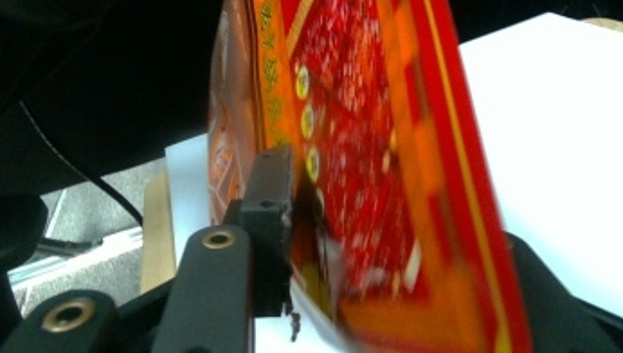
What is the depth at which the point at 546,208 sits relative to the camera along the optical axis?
27.3 cm

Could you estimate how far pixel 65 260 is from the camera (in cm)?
122.8

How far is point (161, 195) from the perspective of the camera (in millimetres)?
402

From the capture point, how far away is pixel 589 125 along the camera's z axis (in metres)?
0.326

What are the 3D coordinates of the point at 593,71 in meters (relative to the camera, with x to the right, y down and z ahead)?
(0.271, -0.102, 0.383)

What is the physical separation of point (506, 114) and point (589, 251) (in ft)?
0.507

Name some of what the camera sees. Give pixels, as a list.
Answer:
- bag (355, 146)

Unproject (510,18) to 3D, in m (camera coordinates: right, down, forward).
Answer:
(0.696, -0.554, 1.375)

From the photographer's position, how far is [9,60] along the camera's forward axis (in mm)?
247

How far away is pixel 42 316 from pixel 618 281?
0.892 feet

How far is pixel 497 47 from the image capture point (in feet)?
1.492

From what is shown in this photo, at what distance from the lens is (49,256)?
1.193 metres

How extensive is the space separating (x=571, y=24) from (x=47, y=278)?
1.445 metres

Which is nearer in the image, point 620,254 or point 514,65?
point 620,254

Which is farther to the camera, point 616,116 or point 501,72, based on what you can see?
point 501,72

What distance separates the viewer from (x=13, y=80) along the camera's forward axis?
0.854ft

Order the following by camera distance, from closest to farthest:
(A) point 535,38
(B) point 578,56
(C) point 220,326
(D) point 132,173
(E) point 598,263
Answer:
(C) point 220,326 < (E) point 598,263 < (B) point 578,56 < (A) point 535,38 < (D) point 132,173

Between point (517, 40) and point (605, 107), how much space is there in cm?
15.4
